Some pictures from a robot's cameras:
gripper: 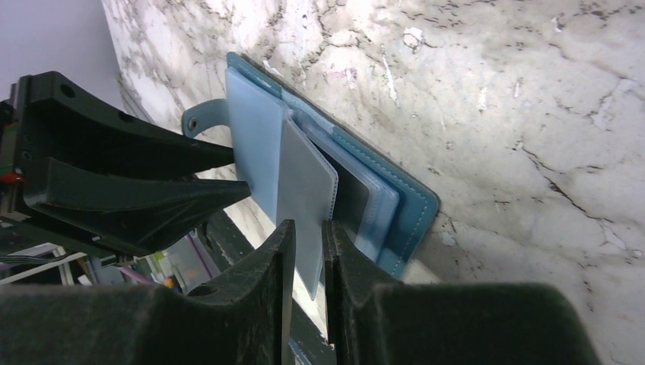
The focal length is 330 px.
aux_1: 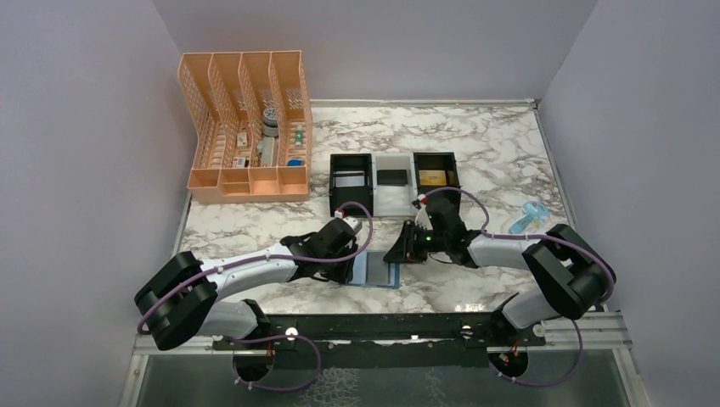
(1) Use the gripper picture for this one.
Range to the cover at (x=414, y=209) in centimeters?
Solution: 13.0
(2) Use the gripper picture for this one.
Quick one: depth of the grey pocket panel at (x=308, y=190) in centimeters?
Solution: 17.1
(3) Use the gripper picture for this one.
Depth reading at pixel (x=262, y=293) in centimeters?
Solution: 7.1
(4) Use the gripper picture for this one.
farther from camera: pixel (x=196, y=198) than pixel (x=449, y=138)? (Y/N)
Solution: Y
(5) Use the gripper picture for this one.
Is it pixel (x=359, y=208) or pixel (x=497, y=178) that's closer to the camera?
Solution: pixel (x=497, y=178)
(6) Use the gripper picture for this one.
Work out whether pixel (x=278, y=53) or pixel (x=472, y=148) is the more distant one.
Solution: pixel (x=278, y=53)
